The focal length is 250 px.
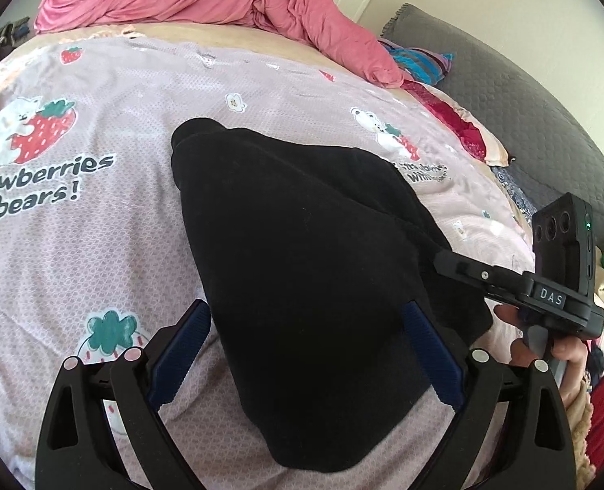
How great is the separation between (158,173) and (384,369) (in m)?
0.217

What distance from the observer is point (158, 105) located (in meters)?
0.222

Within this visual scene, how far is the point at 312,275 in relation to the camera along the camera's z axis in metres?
0.128

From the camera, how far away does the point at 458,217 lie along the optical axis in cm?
34.4

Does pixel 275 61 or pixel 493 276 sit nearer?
pixel 493 276

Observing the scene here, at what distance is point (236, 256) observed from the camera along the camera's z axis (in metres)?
0.129

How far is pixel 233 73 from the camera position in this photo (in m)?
0.333

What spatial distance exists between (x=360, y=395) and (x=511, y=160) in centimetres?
136.0

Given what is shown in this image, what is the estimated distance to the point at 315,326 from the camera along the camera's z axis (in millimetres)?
117

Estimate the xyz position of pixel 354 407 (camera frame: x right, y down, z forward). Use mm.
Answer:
(25, 79, 101)

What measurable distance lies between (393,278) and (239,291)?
8.6 centimetres

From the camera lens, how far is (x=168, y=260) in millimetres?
153

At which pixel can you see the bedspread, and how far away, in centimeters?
(102,261), 12.9 centimeters

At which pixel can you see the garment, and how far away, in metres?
(306, 270), 0.128 metres

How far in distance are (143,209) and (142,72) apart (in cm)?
26.3

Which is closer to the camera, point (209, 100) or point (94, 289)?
point (94, 289)

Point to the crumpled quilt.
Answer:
(208, 1)

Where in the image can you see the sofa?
(509,111)

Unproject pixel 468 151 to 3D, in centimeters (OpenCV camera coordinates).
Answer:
(66.0, -36.5, 78.5)

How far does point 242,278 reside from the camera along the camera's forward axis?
125 mm
